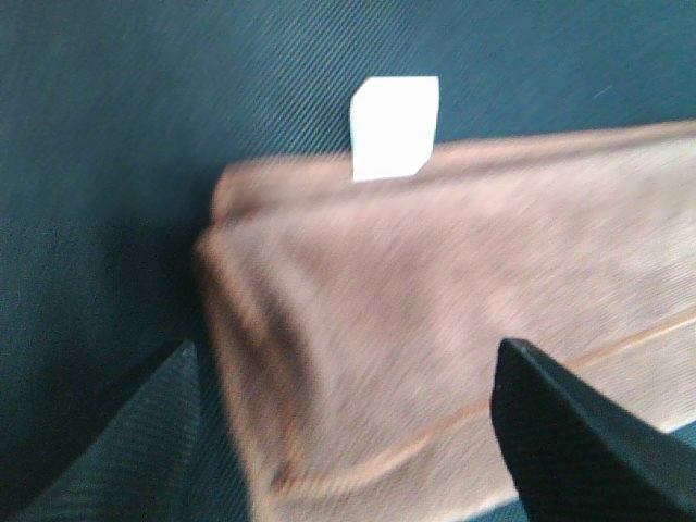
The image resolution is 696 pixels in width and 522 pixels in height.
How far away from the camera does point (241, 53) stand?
185mm

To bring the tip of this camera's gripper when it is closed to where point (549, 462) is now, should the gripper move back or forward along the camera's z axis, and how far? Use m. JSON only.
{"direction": "back", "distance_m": 0.027}

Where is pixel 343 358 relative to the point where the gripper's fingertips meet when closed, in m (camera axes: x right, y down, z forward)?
(-0.001, 0.009, 0.058)

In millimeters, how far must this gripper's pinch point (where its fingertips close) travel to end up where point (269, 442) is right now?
60

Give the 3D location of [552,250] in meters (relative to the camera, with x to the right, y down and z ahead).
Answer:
(0.083, 0.005, 0.217)

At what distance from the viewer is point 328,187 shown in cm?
18.8

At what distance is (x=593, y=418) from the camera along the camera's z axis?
0.277 feet

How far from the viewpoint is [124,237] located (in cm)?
16.1

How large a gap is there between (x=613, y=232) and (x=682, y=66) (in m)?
0.10

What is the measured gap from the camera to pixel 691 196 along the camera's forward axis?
0.826 feet

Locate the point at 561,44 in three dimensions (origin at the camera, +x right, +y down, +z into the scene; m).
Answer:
(0.095, -0.085, 0.238)

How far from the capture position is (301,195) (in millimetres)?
183

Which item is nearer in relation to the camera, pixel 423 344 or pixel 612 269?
pixel 423 344

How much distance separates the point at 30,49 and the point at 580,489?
17.8 cm

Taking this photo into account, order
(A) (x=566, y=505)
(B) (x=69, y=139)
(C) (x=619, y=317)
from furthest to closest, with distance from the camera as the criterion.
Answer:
(C) (x=619, y=317) → (B) (x=69, y=139) → (A) (x=566, y=505)

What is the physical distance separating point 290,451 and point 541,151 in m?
0.15

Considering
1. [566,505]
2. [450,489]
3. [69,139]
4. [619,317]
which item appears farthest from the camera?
[619,317]

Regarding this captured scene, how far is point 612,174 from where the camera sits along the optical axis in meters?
0.24

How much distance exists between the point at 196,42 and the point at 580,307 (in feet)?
0.57

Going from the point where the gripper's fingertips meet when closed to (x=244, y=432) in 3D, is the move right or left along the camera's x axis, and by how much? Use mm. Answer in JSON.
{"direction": "left", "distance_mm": 31}

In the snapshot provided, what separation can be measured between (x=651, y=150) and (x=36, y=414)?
0.26m

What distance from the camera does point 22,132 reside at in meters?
0.16

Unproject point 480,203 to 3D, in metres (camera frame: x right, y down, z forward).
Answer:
(0.052, -0.013, 0.209)

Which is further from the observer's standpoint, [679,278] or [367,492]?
[679,278]

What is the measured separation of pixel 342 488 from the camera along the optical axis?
171mm

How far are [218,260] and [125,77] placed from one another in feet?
0.21

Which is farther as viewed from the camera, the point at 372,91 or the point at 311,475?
the point at 372,91
